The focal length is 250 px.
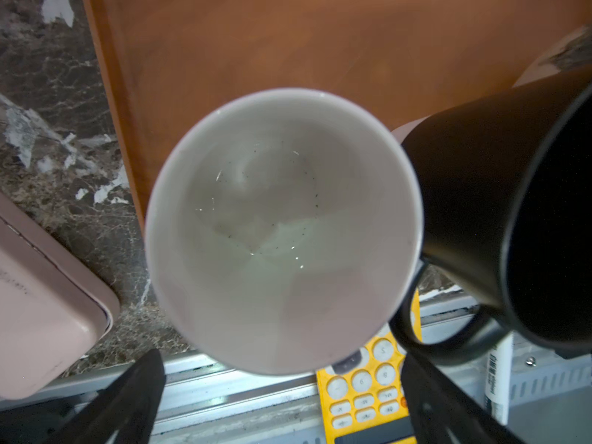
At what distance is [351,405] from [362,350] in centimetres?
4.3

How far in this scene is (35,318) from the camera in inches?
4.71

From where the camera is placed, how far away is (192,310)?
0.266 ft

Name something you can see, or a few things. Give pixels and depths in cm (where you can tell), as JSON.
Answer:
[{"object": "lavender cup", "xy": [284, 230]}, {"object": "yellow calculator", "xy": [360, 384], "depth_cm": 19.3}, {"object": "pink case", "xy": [3, 269], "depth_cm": 11.1}]

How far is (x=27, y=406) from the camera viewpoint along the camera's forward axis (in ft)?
0.52

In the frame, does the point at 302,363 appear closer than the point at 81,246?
Yes

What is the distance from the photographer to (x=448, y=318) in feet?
0.72

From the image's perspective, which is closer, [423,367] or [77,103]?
[423,367]

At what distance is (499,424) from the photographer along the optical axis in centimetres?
6.4

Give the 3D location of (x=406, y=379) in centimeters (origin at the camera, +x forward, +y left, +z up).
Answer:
(9.5, -4.0, -5.4)

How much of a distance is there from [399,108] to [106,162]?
0.589 ft

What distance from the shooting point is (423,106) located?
0.17m

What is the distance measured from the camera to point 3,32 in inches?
4.45

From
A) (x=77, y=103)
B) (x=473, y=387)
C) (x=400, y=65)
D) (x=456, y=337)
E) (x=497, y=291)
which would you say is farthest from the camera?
(x=473, y=387)

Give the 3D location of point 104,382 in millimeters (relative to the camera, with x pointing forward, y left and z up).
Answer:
(169, 137, -107)

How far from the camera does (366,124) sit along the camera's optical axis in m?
0.07

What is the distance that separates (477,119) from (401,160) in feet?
0.15

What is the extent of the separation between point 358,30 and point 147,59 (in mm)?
118
